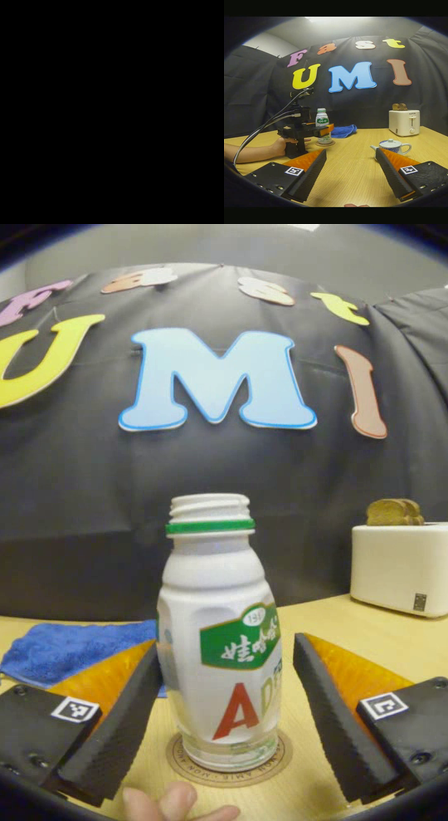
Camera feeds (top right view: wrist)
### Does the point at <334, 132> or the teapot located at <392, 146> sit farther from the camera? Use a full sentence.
Checking the point at <334, 132> against the teapot located at <392, 146>, the farther from the camera turns out to be the point at <334, 132>.

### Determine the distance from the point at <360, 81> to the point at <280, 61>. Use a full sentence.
The straight-line distance between the point at <360, 81> and the point at <280, 61> is 991 mm.

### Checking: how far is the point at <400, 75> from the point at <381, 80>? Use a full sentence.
The distance separating the point at <400, 75> and the point at <381, 80> is roughly 178 mm.

